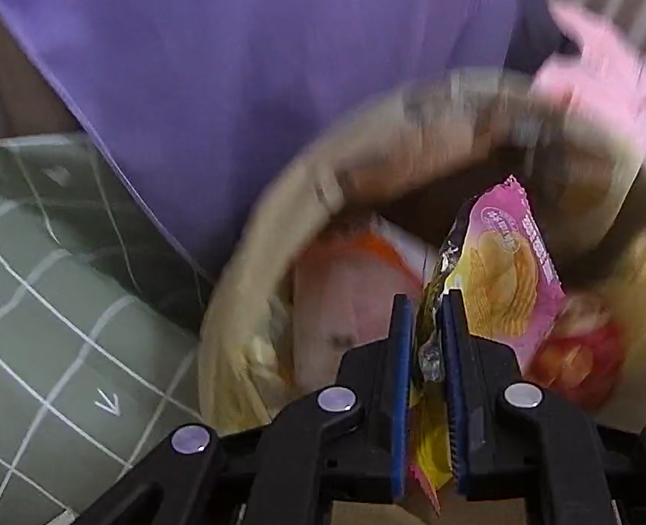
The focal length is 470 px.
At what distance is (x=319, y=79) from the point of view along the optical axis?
25.2 cm

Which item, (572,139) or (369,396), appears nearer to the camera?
(369,396)

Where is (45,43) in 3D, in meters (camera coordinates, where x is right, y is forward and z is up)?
(-0.132, 0.167, 0.090)

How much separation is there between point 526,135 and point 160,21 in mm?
177

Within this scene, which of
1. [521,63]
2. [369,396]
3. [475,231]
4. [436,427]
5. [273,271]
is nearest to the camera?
[369,396]

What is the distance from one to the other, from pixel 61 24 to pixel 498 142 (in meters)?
0.21

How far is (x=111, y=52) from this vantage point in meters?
0.18

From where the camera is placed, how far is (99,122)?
7.83 inches

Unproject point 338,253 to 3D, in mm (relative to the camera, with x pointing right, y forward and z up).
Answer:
(6, 197, 4)

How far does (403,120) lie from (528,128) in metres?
0.06

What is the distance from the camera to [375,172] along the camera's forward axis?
18.6cm

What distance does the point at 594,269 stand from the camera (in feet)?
0.76

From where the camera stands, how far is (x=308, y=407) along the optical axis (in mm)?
83

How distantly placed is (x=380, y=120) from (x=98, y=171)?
0.472 feet

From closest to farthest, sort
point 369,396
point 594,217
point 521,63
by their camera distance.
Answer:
point 369,396 < point 594,217 < point 521,63

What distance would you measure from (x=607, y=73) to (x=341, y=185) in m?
1.14

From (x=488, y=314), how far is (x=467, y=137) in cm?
9.0

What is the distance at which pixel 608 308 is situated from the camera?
0.724 ft

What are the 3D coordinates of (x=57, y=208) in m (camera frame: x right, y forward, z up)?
(-0.155, 0.236, 0.024)

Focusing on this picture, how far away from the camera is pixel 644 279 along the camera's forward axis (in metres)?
0.20

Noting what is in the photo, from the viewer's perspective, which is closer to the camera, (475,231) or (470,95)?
(475,231)

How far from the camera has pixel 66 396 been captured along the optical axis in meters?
0.21

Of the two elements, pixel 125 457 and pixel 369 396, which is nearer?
pixel 369 396
